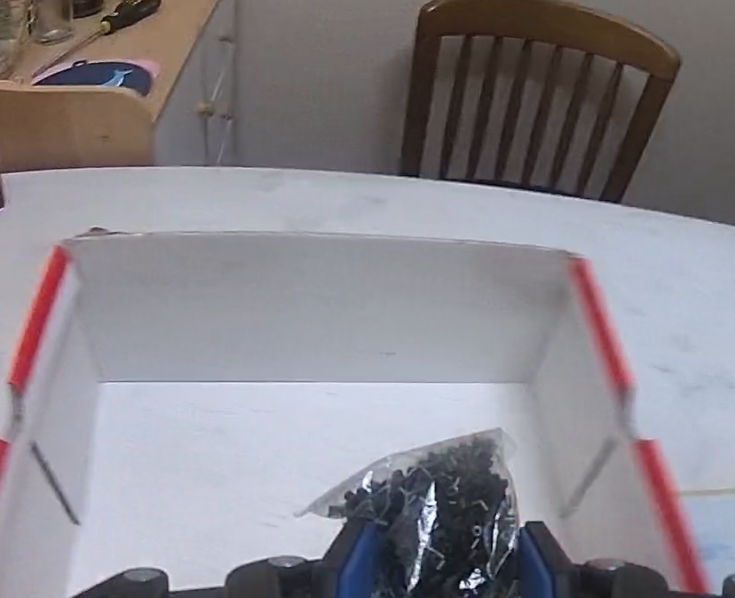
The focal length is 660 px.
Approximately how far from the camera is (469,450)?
0.174 m

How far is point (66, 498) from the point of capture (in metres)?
0.301

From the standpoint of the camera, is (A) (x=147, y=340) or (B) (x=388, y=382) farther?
(B) (x=388, y=382)

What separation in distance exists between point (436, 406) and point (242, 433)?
0.117 meters

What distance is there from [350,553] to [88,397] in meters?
0.282

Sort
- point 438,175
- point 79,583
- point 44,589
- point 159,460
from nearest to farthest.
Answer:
point 44,589 < point 79,583 < point 159,460 < point 438,175

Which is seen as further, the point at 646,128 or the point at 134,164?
the point at 646,128

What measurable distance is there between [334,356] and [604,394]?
160 millimetres

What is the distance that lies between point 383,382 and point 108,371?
6.68 inches

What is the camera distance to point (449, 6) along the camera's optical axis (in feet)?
3.142

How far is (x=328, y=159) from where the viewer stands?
50.66 inches

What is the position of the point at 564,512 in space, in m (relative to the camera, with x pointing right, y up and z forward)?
(0.107, -0.117, 0.340)

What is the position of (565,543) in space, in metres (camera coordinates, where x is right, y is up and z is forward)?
(0.107, -0.132, 0.332)

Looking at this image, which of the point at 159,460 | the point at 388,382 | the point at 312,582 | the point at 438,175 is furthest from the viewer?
the point at 438,175

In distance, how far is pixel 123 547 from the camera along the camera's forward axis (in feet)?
1.022

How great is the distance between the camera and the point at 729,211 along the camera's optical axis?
1.387 m

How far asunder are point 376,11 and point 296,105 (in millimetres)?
232

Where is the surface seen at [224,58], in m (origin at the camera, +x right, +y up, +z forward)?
(-0.233, 0.382, 0.988)

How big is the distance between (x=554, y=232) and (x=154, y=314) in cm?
34.2

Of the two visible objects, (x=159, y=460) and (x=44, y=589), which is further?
(x=159, y=460)

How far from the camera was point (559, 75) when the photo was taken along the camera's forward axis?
109.4cm

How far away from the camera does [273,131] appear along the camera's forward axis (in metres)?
1.236

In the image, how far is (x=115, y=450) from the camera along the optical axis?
0.354 m
